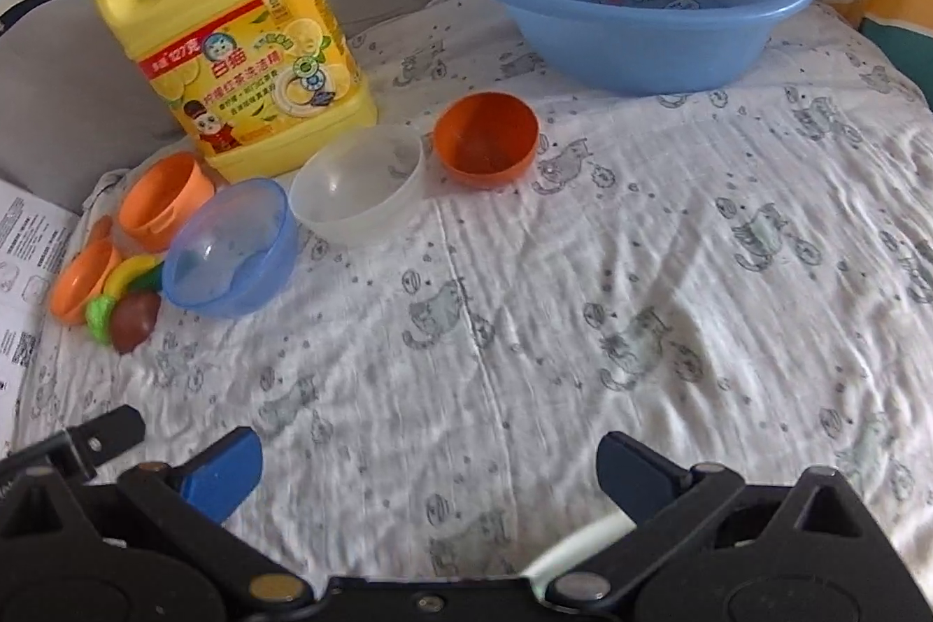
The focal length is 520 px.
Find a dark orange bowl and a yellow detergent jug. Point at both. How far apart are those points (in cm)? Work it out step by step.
Dark orange bowl: pixel (487, 140), depth ≈ 33.0 cm
Yellow detergent jug: pixel (240, 58), depth ≈ 31.9 cm
Offset in the image plane ≈ 18.3 cm
Depth offset = 33.0 − 31.9 = 1.1 cm
Distance = √(offset in the image plane² + depth offset²) = √(18.3² + 1.1²) = 18.3 cm
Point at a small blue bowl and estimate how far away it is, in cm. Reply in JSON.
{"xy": [231, 248], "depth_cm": 35.8}
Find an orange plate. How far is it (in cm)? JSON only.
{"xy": [80, 282], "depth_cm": 43.5}
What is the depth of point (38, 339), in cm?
45.8
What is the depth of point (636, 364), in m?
0.238
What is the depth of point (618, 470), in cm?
11.4
